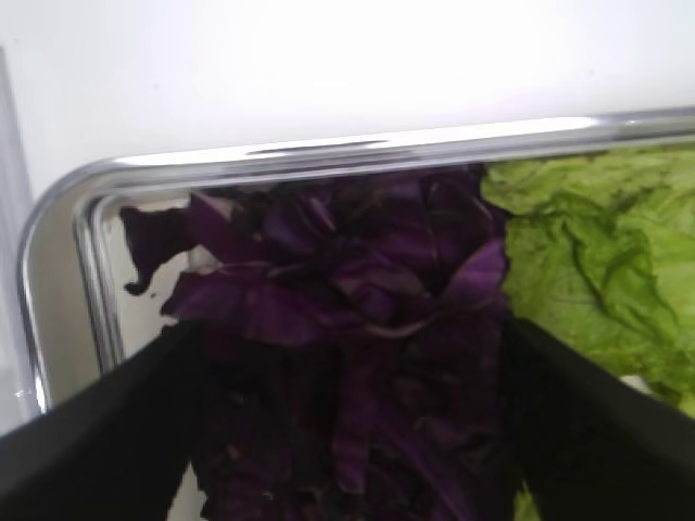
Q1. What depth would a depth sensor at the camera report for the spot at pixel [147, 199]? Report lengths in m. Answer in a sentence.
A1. It's about 0.141 m away.

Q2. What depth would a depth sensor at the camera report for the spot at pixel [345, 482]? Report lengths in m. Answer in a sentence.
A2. It's about 0.149 m away.

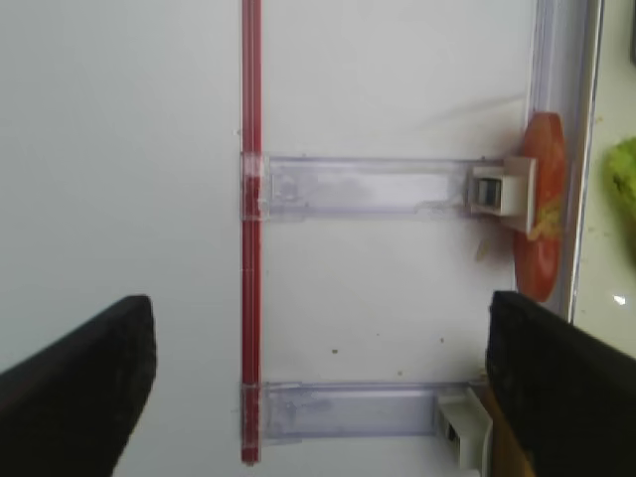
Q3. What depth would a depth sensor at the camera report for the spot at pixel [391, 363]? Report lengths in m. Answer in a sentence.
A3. It's about 0.305 m away.

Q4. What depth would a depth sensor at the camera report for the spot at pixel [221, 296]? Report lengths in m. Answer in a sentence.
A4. It's about 0.293 m away.

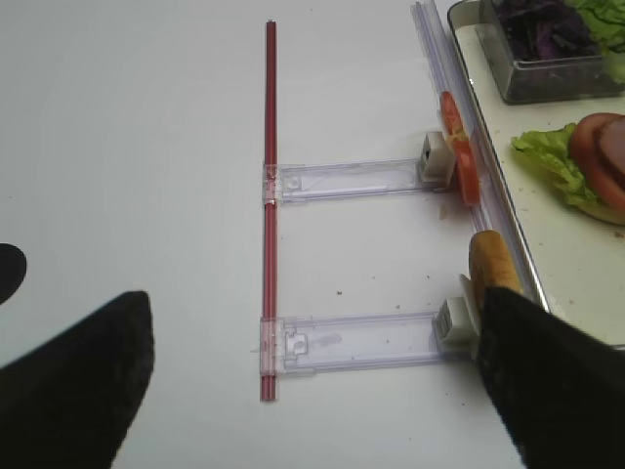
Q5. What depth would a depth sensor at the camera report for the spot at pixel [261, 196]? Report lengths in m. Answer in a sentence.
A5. It's about 0.402 m away.

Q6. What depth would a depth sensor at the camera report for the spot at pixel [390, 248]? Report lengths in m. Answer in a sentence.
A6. It's about 0.369 m away.

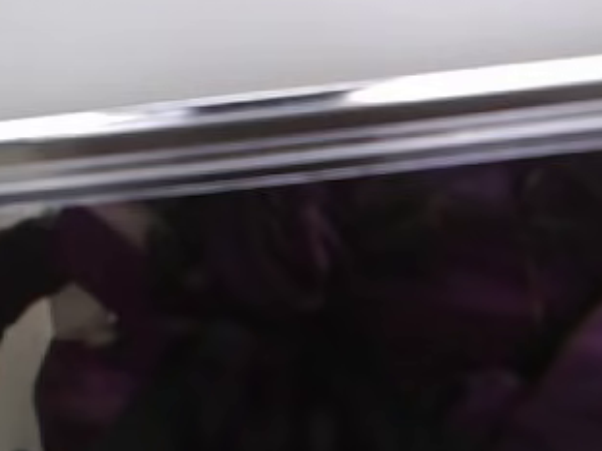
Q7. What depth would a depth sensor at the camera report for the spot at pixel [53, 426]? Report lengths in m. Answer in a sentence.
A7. It's about 0.130 m away.

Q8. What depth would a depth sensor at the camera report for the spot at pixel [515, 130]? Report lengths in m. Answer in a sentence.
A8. It's about 0.115 m away.

